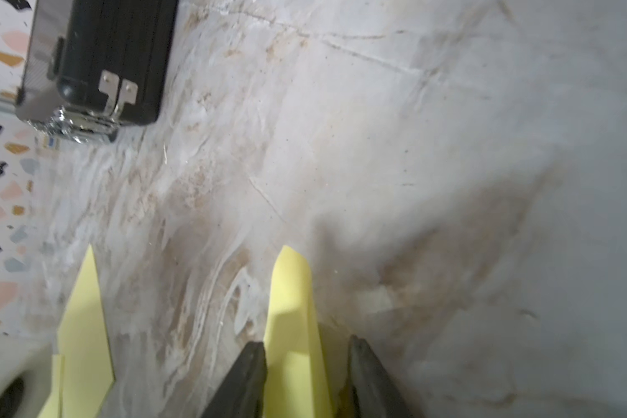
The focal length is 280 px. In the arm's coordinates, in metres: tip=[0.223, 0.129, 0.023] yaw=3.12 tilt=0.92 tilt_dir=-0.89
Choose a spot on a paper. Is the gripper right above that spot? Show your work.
Paper: pixel (83, 343)
Going straight down, the gripper lands at: (309, 355)
Error right in the image ≈ -0.302 m
Error up in the image ≈ -0.054 m, after correcting for the viewing angle (in raw pixels, the point is above the landing spot)
Image right, in the arm's axes = (cos(yaw), sin(yaw)) = (cos(3.12), sin(3.12)) = (-1.000, 0.022)
Image up, in the arm's axes = (-sin(yaw), cos(yaw)) = (-0.022, -1.000)
Move = error right × image right + error up × image up = -0.302 × (-1.000, 0.022) + (-0.054) × (-0.022, -1.000) = (0.303, 0.047) m
Target = tip + move = (0.223, 0.129) + (0.303, 0.047) = (0.526, 0.176) m
Distance to move = √(0.303² + 0.047²) = 0.307 m
Lined up (within 0.02 m)? 0.307 ≥ 0.02, so no
